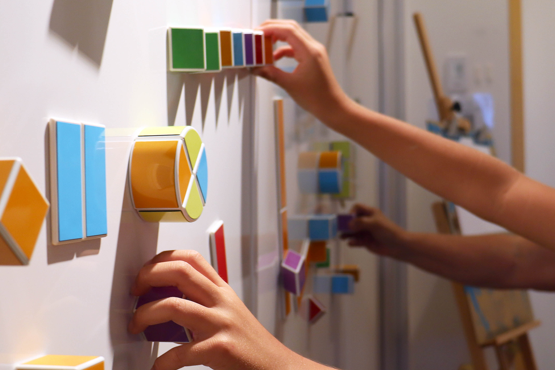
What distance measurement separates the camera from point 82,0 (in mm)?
435

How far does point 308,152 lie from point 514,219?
344 millimetres

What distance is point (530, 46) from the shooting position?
2438 mm

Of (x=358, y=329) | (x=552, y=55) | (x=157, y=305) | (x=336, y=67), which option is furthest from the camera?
(x=552, y=55)

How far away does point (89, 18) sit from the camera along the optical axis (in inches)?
17.5

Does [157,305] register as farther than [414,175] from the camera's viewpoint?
No

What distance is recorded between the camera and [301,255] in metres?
1.03

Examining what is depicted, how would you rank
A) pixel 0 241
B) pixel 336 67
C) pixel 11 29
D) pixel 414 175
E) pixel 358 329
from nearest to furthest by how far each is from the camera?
1. pixel 0 241
2. pixel 11 29
3. pixel 414 175
4. pixel 336 67
5. pixel 358 329

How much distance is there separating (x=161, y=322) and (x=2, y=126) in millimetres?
196

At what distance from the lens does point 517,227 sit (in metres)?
1.04

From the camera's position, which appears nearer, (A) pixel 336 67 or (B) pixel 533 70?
(A) pixel 336 67

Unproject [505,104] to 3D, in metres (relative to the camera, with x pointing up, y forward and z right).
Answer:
(0.27, 2.32, 0.76)

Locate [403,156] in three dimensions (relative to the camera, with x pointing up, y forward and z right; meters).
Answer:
(0.04, 1.04, 0.19)

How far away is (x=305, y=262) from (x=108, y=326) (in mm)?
604

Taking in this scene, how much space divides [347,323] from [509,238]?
514 millimetres

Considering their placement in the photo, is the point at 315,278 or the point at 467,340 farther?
the point at 467,340

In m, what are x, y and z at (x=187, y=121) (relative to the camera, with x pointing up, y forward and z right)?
(0.05, 0.62, -0.08)

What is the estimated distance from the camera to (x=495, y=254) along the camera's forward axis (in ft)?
5.39

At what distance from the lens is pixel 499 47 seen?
2.32 m

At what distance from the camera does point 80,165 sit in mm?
416

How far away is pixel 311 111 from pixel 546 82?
1712 millimetres

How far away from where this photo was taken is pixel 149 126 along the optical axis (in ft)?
1.76

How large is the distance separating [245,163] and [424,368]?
1.73 metres
